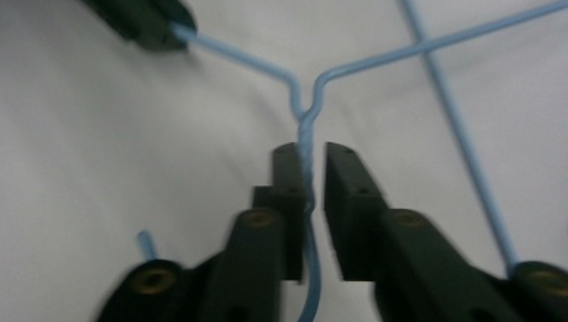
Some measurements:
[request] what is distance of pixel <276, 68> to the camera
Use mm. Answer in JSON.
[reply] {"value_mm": 163}
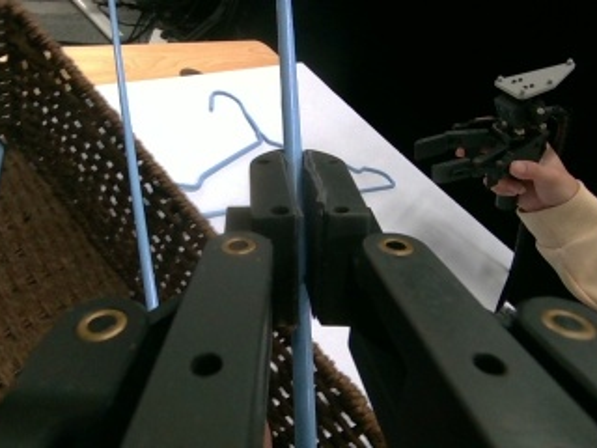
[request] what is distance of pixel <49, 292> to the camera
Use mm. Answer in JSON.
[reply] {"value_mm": 268}
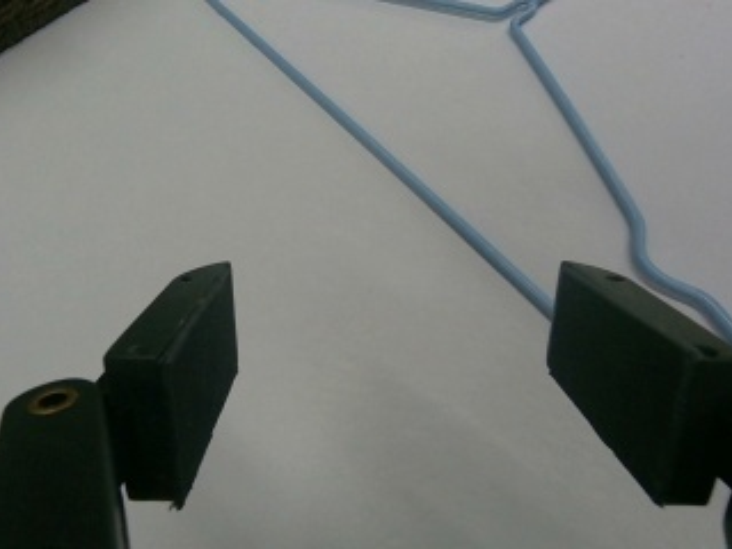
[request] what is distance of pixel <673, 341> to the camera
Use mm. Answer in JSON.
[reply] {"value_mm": 71}
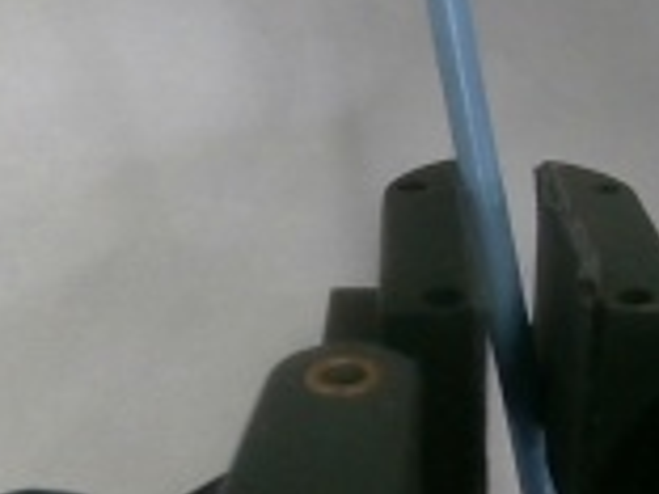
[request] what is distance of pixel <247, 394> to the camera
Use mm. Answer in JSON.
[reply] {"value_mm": 119}
